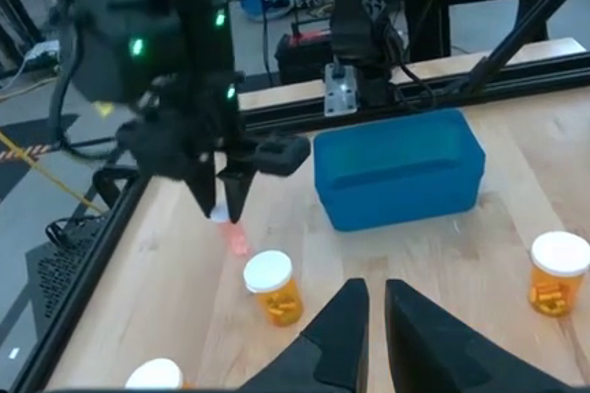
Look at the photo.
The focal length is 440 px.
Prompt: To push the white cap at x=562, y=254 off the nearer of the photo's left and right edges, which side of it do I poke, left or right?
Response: left

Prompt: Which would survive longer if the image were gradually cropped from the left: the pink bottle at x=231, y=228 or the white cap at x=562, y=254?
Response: the white cap

